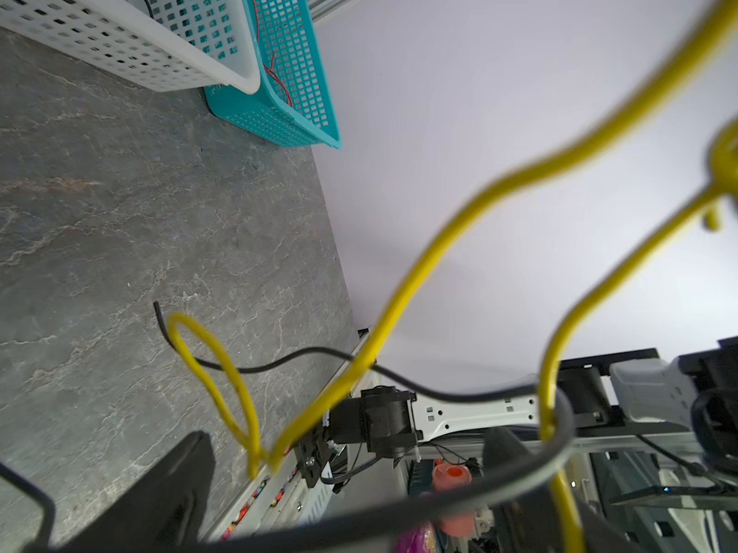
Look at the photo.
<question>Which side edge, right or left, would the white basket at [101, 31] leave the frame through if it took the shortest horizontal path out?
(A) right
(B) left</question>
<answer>(B)</answer>
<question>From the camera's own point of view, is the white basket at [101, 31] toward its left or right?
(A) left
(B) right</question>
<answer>(A)</answer>
